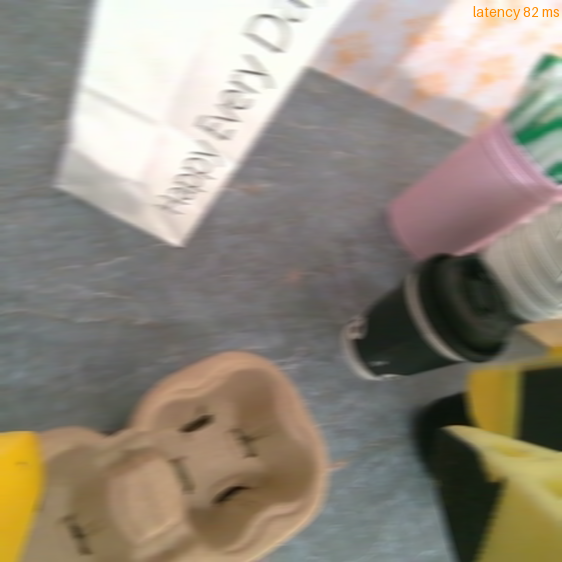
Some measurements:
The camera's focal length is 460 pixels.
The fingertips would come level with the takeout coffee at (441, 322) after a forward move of 8.4in.
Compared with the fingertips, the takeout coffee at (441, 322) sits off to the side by 5.8in right.
